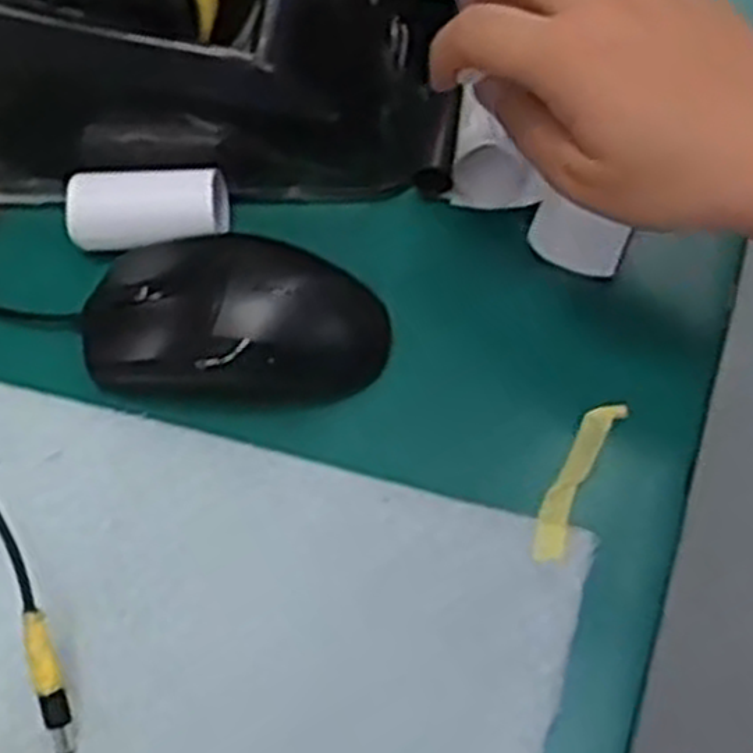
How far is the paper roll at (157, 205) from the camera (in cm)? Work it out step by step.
Opposite edges: (64, 213), (229, 206)
Actual span ≈ 6.7 cm
Span in the image = √((229 − 64)² + (213 − 206)²) = 165 px
Focal length ≈ 1100 px
Distance from the camera = focal length × actual span ÷ span in the image = 1100 × 6.7 ÷ 165 = 44.7 cm
